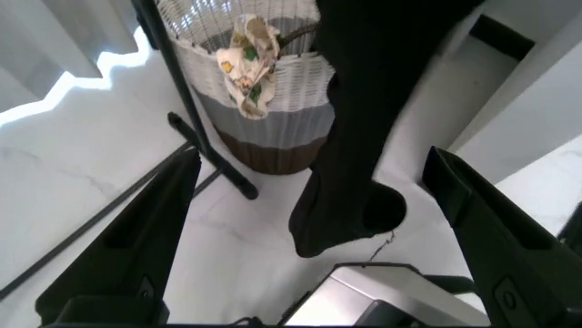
State how much farther from the camera the spot at (457, 116) is than the spot at (408, 249). (in meters)
Answer: Roughly 0.211 metres
The spot at (404, 181) is less than 0.7 metres from camera, true?
Answer: No
does the spot at (369, 287) sit closer to the lens than the spot at (241, 171) does
Answer: Yes
Is it the case that the spot at (103, 61) is closer to the camera than the spot at (451, 261)?
Answer: No
What is the true 3D distance from the spot at (457, 116) to the spot at (369, 287) (meters)?
Answer: Roughly 0.792 metres
Please give distance of the spot at (241, 171) from the spot at (404, 181). (in meters)
Answer: Roughly 0.516 metres
Could you work out the distance between the spot at (103, 61) and the spot at (408, 249) (meters)?
Answer: Roughly 1.233 metres
